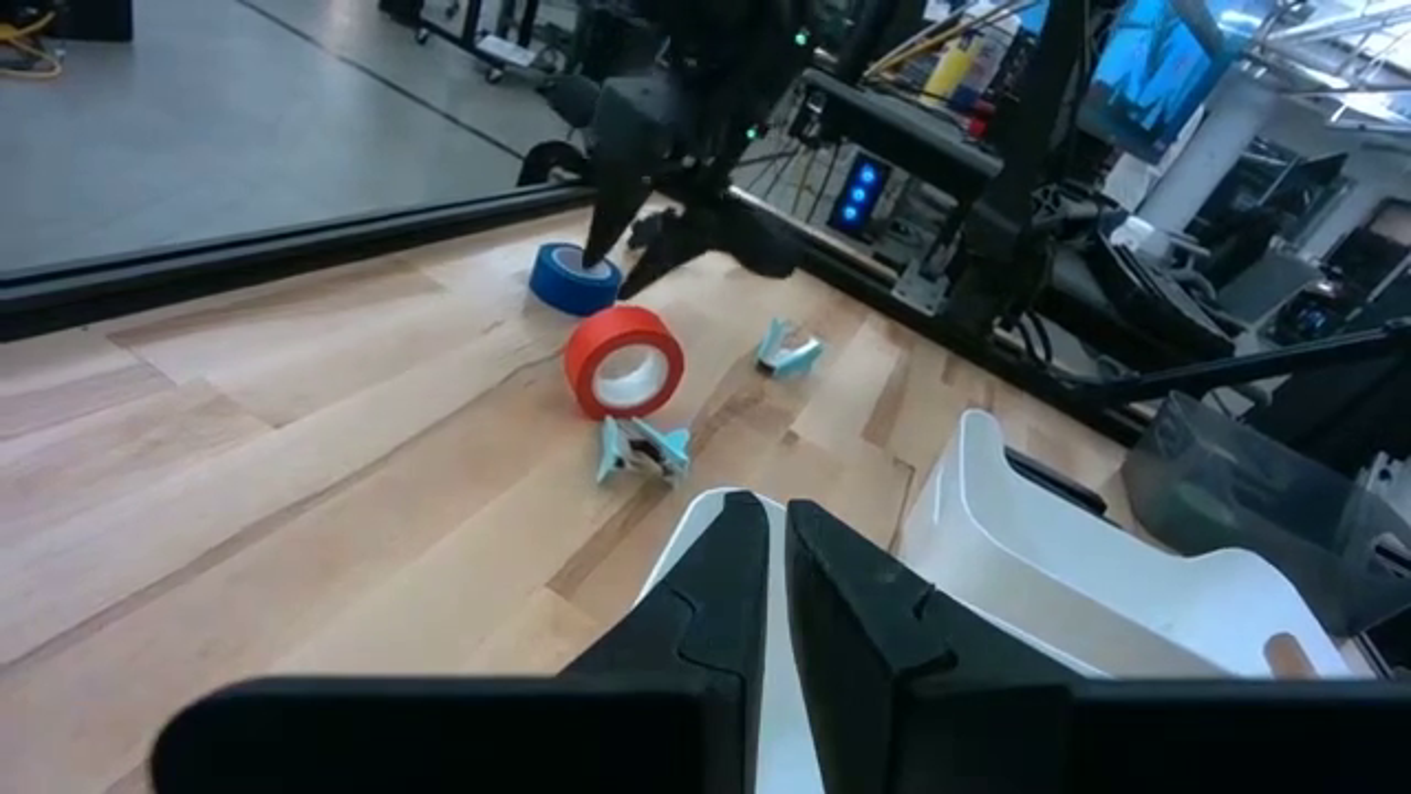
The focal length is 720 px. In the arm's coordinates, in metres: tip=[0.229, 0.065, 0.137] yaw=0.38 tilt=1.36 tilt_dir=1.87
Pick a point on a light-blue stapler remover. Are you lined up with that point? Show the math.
Light-blue stapler remover: at (642, 451)
Going straight down, the gripper lands: below the picture
Offset right in the picture ≈ 0.010 m
Offset up in the picture ≈ 0.218 m
Picture right, in the arm's axes = (cos(yaw), sin(yaw)) = (cos(0.38), sin(0.38)) = (0.929, 0.371)
Picture up, in the arm's axes = (-sin(yaw), cos(yaw)) = (-0.371, 0.929)
Move = offset right × picture right + offset up × picture up = 0.010 × (0.929, 0.371) + 0.218 × (-0.371, 0.929) = (-0.072, 0.206) m
Target = tip + move = (0.229, 0.065) + (-0.072, 0.206) = (0.157, 0.271) m
Distance to move = √((-0.072)² + 0.206²) = 0.218 m
Lined up (within 0.02 m)? 0.218 ≥ 0.02, so no
